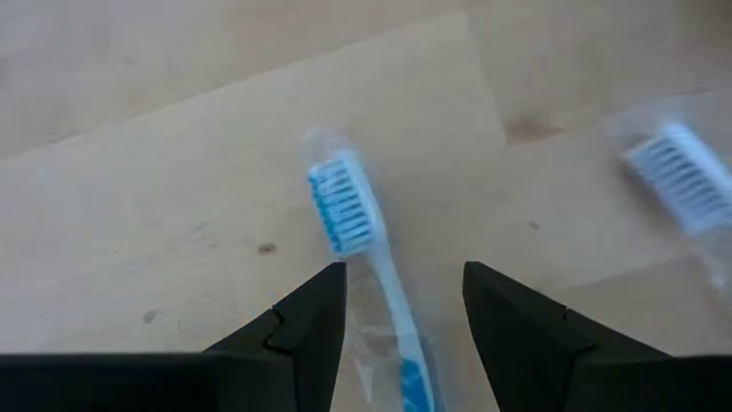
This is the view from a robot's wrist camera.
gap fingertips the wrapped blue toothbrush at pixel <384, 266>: 0.8 cm.
